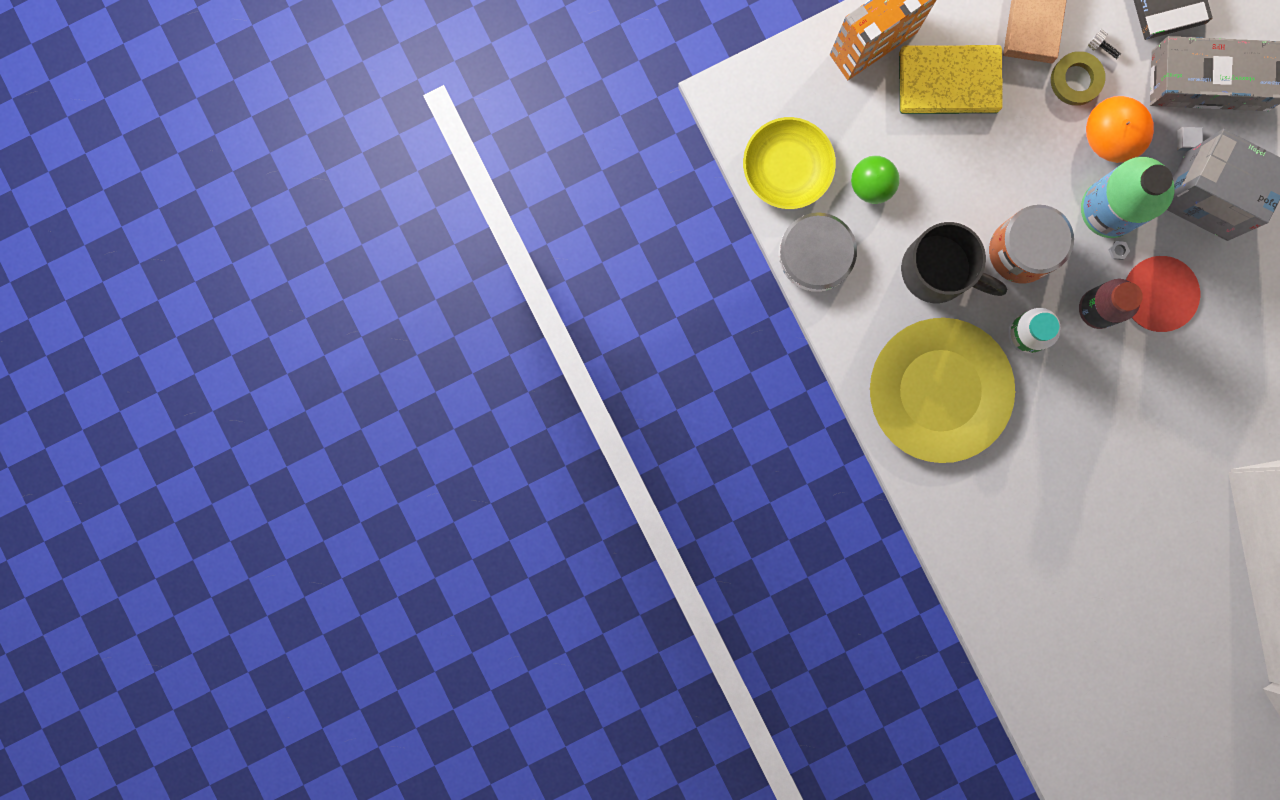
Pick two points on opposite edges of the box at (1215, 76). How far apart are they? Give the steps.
Physical size ≈ 7.7 cm
Opposite edges: (1214, 108), (1217, 38)
Apparent size = √((1217 - 1214)² + (108 - 38)²) = 70 px
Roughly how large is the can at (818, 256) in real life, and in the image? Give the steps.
Physical size ≈ 8.6 cm
Opposite edges: (818, 213), (818, 291)
Apparent size = 291 - 213 = 78 px
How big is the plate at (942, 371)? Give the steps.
Physical size ≈ 16.0 cm
Opposite edges: (942, 318), (942, 462)
Apparent size = 462 - 318 = 144 px
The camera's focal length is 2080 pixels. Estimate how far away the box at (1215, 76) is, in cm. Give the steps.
Depth = focal length · physical size / apparent size = 2080 · 7.7 / 70 = 228.8 cm
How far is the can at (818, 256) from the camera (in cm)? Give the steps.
Depth = focal length · physical size / apparent size = 2080 · 8.6 / 78 = 229.3 cm
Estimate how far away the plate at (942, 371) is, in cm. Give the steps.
Depth = focal length · physical size / apparent size = 2080 · 16.0 / 144 = 231.1 cm
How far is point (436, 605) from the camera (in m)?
2.946
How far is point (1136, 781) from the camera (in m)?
2.292
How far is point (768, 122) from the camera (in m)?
2.303
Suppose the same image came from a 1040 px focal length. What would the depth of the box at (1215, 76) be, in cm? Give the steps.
Depth = focal length · physical size / apparent size = 1040 · 7.7 / 70 = 114.4 cm
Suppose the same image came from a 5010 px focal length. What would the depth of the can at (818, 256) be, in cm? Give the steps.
Depth = focal length · physical size / apparent size = 5010 · 8.6 / 78 = 552.4 cm
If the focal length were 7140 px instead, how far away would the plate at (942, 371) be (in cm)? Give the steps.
Depth = focal length · physical size / apparent size = 7140 · 16.0 / 144 = 793.3 cm
